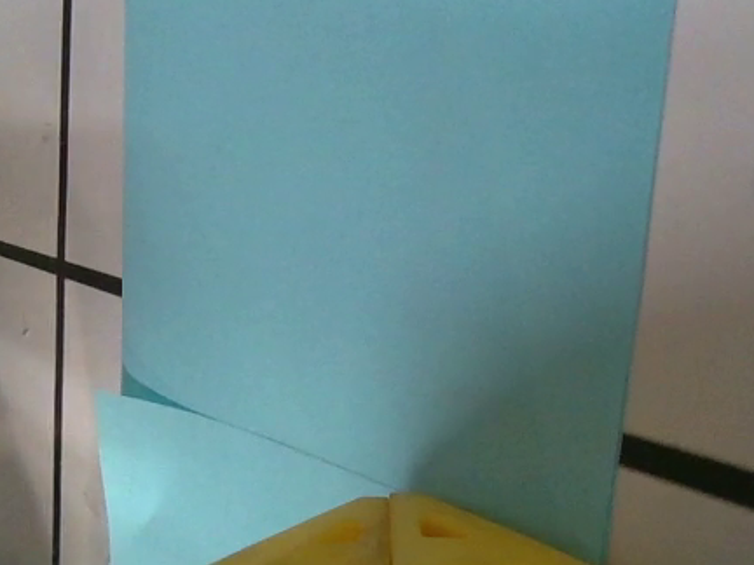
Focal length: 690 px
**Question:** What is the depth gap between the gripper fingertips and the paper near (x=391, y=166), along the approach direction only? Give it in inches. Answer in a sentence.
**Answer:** Counting only the direction the gripper points, the paper near (x=391, y=166) is ahead of the jaw tips by 0.9 inches.

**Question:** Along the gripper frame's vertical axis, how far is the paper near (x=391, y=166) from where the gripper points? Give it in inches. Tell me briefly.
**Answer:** Move the gripper 1.7 inches up.

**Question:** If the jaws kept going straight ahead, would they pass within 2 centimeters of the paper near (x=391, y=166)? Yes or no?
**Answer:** No

